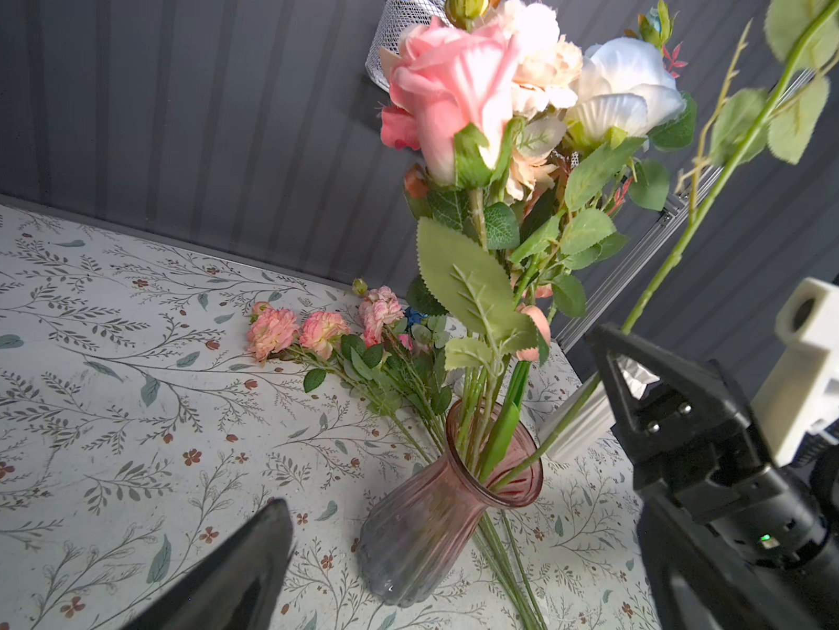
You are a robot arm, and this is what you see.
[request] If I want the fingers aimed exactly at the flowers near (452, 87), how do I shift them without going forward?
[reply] 0.1 inches left, 4.0 inches up.
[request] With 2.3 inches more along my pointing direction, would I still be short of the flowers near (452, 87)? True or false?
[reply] True.
